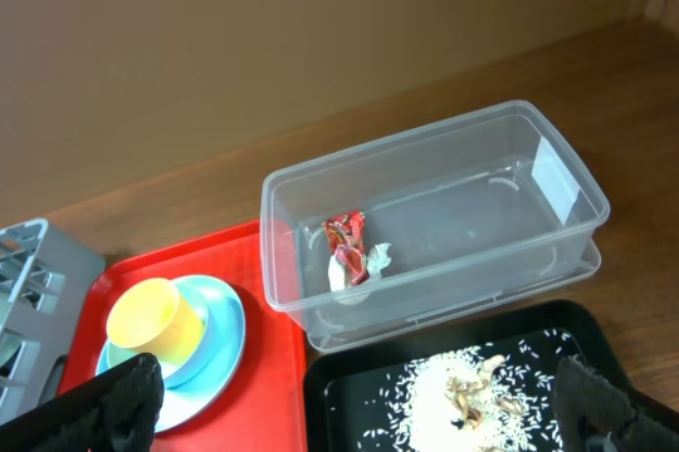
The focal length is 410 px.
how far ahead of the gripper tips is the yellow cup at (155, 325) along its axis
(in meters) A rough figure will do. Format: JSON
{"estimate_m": 0.25}

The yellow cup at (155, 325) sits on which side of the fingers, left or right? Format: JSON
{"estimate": "left"}

